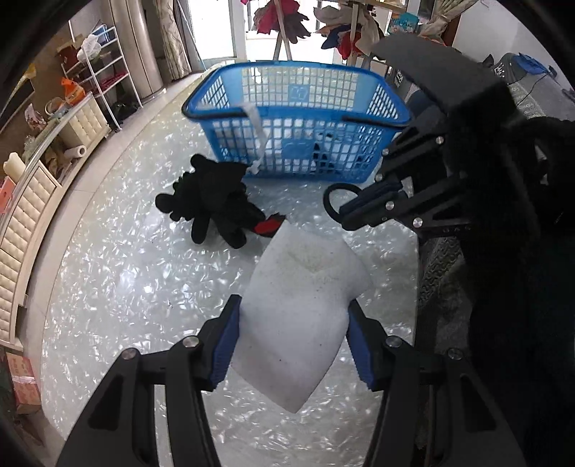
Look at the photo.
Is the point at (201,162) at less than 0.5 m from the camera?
yes
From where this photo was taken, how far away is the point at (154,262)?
approx. 0.243 m
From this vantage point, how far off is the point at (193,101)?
approx. 0.196 m
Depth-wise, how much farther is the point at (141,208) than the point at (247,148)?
approx. 0.045 m
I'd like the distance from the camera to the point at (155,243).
approx. 0.255 m
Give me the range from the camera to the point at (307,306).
approx. 0.102 m
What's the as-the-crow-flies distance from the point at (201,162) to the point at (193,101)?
approx. 0.078 m
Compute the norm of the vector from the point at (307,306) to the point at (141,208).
approx. 0.308 m
